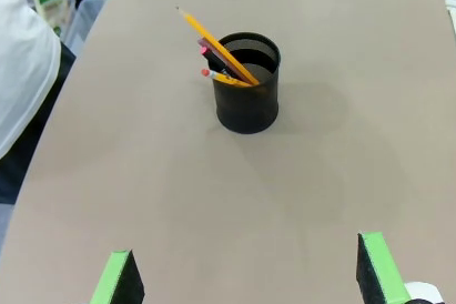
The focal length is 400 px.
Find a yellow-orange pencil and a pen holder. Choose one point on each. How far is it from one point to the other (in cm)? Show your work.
Yellow-orange pencil: at (242, 84), depth ≈ 43.4 cm
Pen holder: at (246, 110), depth ≈ 47.4 cm
Gap across the image ≈ 2.5 cm
Depth gap = 47.4 - 43.4 = 4.0 cm
Total distance = √(gap across the image² + depth gap²) = √(2.5² + 4.0²) = 4.7 cm
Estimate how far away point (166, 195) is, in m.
0.479
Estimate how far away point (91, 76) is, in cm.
57.9
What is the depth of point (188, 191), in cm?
48.1
